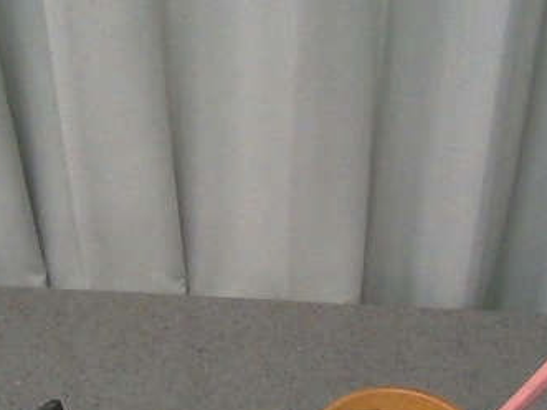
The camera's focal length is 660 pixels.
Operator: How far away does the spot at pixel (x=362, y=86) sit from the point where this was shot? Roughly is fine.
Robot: About 22 inches.
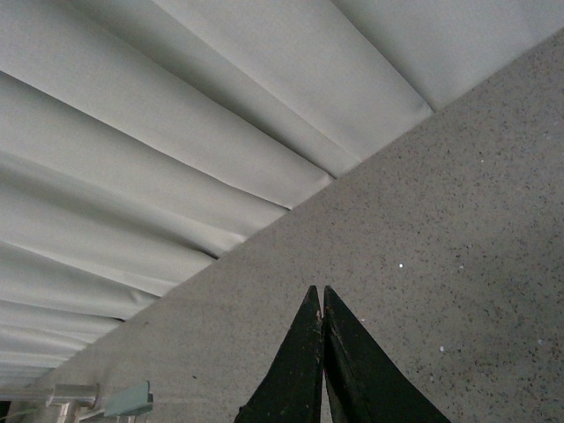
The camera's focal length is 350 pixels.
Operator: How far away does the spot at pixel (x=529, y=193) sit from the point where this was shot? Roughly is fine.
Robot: About 11 inches.
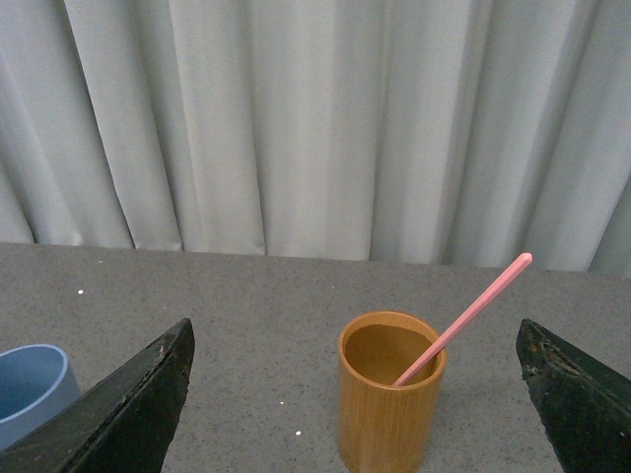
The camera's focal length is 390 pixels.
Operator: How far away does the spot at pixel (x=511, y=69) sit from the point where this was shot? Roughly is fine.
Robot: About 21 inches.
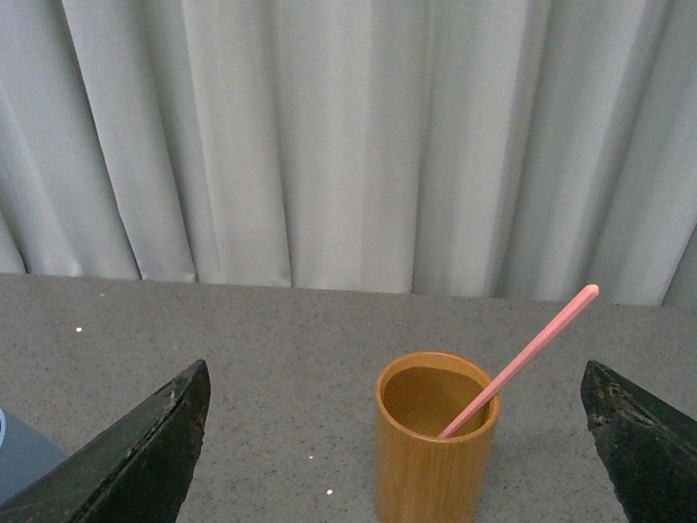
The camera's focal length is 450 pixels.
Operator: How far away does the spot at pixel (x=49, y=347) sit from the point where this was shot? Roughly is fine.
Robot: About 21 inches.
